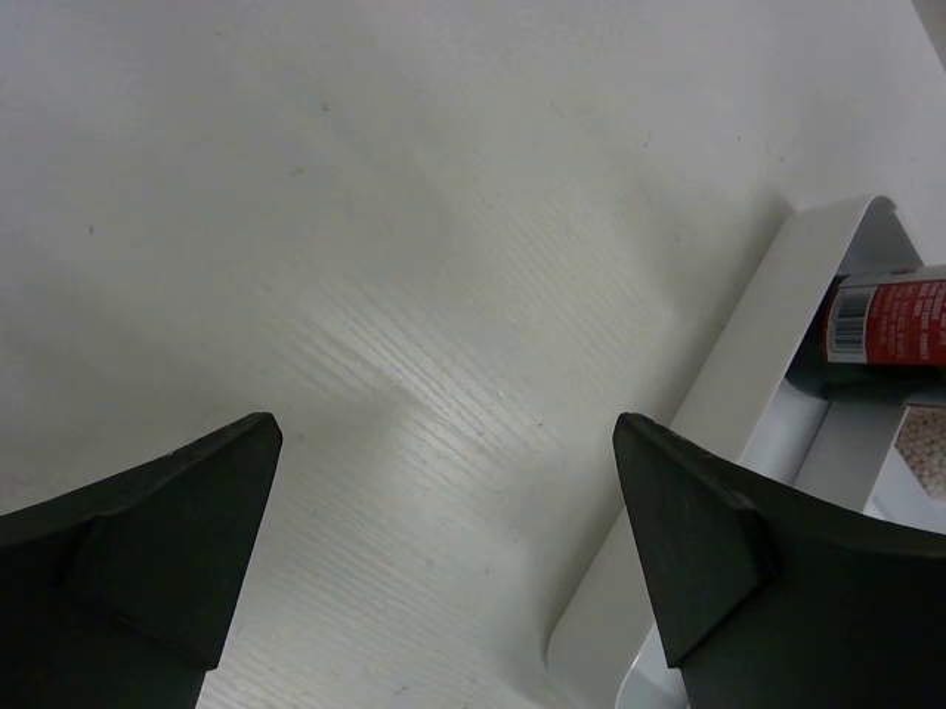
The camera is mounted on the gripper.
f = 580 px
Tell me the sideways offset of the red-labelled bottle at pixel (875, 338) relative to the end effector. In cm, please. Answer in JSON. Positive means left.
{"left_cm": -19}
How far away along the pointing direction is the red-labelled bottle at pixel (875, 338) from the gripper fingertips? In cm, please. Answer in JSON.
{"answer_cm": 8}
